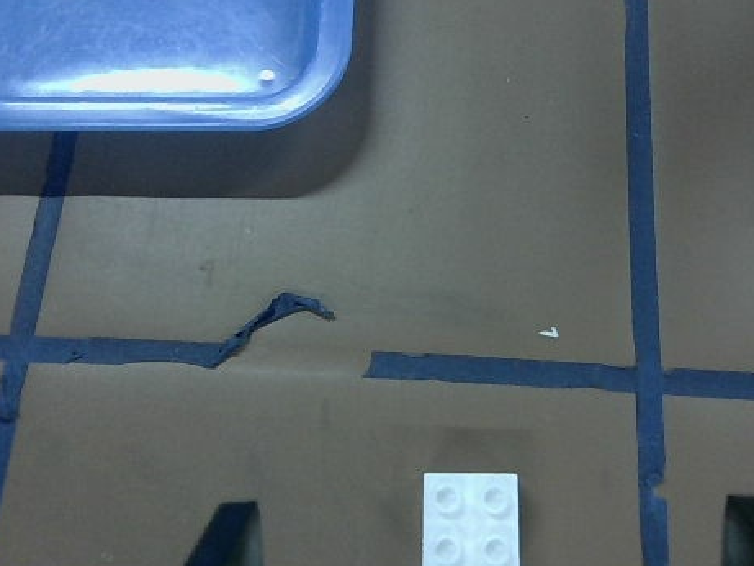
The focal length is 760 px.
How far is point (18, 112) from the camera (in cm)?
28.4
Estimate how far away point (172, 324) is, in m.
0.29
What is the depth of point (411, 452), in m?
0.27
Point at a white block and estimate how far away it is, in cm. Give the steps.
Position in the image: (470, 509)
Endpoints: (422, 525), (517, 525)
Span in the image = 517 − 422 = 95 px
True span ≈ 3.1 cm
Depth = focal length × true span ÷ span in the image = 760 × 3.1 ÷ 95 = 24.8 cm
